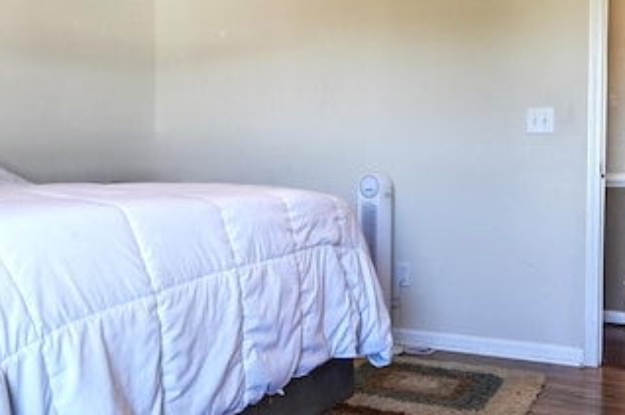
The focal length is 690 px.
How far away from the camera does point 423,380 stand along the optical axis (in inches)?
116

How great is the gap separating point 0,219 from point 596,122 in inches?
107

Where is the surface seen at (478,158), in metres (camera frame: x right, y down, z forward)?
(0.79, -0.24, 3.38)

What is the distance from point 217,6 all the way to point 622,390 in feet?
9.26

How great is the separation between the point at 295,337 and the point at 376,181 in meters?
1.69

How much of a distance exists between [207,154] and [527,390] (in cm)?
217

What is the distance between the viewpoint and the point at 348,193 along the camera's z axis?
3660 mm

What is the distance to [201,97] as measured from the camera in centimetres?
403

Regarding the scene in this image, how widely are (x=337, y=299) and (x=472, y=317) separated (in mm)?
1618

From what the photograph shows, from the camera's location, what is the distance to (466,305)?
3445 millimetres

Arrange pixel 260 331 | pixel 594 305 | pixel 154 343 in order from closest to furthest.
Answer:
pixel 154 343 < pixel 260 331 < pixel 594 305

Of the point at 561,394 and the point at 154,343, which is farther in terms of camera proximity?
the point at 561,394

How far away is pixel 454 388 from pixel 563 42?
5.30 ft

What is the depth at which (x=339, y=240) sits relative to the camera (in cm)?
205

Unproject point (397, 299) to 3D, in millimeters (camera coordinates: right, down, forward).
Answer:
(428, 467, 3564)

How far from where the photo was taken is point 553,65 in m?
3.22

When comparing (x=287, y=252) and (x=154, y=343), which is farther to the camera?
(x=287, y=252)

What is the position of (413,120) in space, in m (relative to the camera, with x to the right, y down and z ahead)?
(0.50, -0.44, 3.50)

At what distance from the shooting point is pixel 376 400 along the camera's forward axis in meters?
2.68

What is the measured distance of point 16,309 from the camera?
1.06m

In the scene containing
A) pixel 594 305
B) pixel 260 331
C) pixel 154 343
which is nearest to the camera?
pixel 154 343

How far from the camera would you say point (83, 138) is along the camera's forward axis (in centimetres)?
368
